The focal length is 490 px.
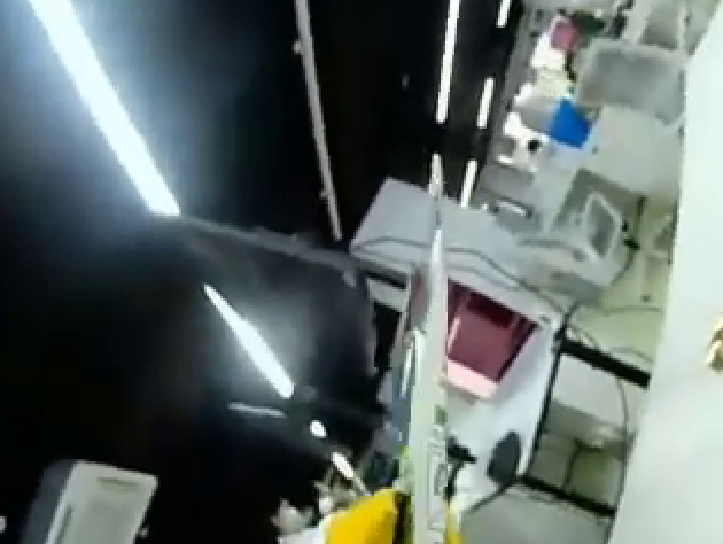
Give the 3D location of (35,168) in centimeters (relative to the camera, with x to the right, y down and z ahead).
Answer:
(-130.9, -48.9, 162.0)

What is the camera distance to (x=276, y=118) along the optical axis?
3172mm

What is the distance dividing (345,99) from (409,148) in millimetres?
1560

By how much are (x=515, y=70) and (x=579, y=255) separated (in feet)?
10.378

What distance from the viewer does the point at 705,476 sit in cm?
31.5

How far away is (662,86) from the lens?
1.551 meters

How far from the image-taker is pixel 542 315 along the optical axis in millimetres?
697

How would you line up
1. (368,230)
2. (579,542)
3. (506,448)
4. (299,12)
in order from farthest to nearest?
(368,230) → (299,12) → (579,542) → (506,448)

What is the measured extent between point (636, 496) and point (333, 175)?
3.987 metres

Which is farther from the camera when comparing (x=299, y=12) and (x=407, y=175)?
(x=407, y=175)

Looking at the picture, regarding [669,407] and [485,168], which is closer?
[669,407]

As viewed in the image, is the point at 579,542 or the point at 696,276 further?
the point at 579,542

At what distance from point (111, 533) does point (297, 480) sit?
2162mm

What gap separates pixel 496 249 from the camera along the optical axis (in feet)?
14.429

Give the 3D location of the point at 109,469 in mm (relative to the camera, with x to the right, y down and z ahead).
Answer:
(-1379, 971, 2185)

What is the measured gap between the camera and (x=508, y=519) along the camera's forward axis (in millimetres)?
1505

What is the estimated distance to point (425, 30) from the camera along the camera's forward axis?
175.67 inches

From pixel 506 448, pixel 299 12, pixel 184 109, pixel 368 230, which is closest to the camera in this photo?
pixel 506 448

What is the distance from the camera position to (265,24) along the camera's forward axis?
2.648m

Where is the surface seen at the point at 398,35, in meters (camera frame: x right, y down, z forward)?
(0.284, -2.214, 4.117)

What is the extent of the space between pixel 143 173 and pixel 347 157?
2.537 meters

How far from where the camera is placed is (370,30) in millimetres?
3732

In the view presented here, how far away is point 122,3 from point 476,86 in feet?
14.552
